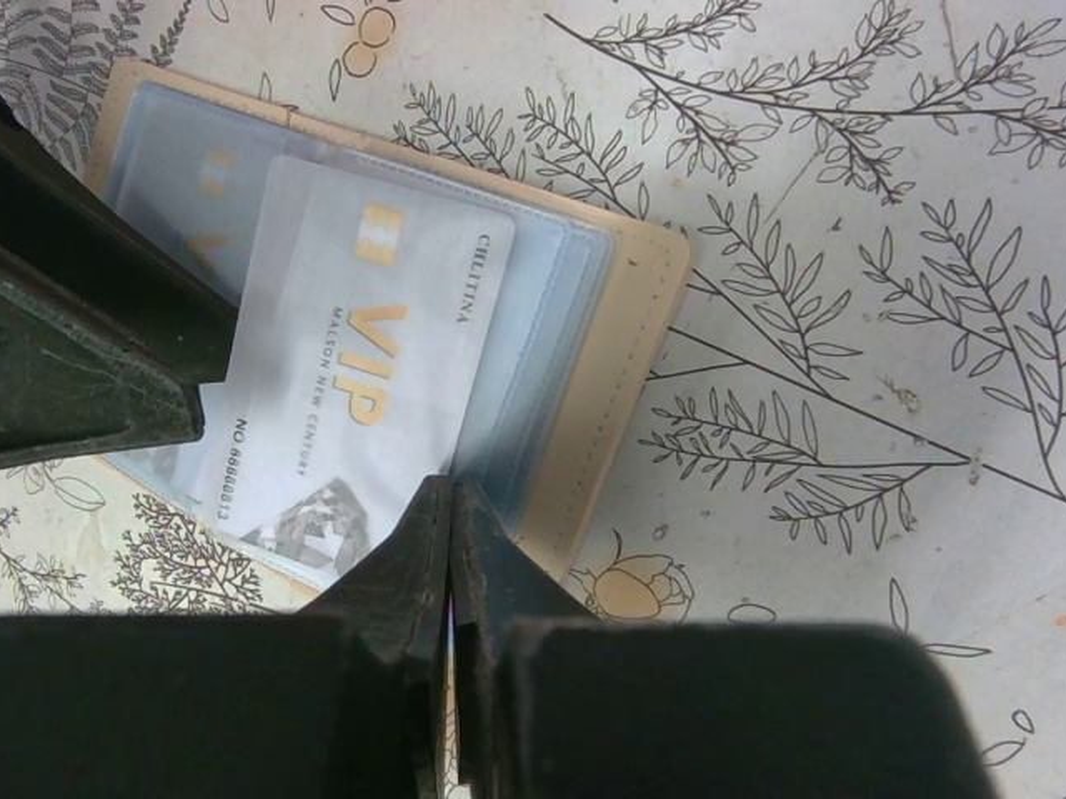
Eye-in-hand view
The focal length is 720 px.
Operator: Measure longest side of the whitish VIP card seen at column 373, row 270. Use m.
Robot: 0.09
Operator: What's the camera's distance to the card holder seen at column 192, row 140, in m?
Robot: 0.18
